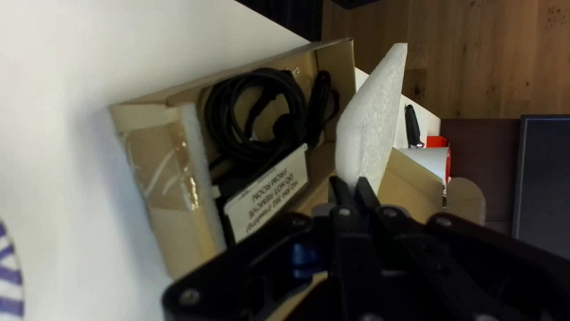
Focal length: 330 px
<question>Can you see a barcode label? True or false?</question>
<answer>False.</answer>
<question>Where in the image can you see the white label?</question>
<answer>x=269, y=192</answer>
